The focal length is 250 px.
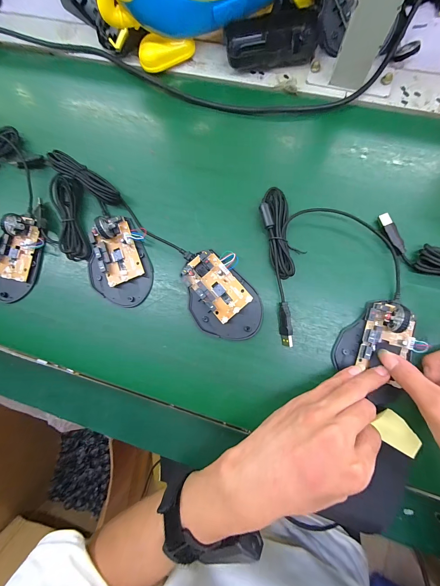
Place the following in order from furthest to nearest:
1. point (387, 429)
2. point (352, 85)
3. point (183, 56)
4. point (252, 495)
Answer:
point (183, 56) > point (352, 85) > point (387, 429) > point (252, 495)

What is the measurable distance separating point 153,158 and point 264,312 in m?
0.24

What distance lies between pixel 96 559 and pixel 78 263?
31.5cm

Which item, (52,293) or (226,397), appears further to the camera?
(52,293)

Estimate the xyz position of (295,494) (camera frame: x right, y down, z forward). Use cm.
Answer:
(5.7, 15.2, 18.8)

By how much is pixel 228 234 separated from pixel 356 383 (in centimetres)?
20.4

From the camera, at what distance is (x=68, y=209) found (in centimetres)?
30.6

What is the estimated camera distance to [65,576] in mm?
238

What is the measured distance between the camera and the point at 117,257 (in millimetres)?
297

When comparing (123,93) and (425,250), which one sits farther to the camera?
(123,93)

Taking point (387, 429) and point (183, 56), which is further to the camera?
point (183, 56)

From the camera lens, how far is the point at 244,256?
0.29 metres

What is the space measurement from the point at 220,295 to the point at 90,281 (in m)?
0.16

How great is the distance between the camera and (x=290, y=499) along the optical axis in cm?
18.9

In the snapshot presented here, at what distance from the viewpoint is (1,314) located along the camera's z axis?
315mm

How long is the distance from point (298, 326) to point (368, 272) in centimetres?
9.8

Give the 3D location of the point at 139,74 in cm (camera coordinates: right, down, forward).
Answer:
(-10.7, -29.0, 33.0)

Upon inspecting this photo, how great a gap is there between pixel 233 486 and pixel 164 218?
285 mm

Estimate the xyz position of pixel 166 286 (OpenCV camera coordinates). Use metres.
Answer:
(-0.064, -0.007, 0.297)

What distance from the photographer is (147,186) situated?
0.32 m

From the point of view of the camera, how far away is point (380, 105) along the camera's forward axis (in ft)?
0.97

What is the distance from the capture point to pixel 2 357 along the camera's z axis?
0.29 meters

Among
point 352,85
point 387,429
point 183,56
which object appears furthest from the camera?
point 183,56
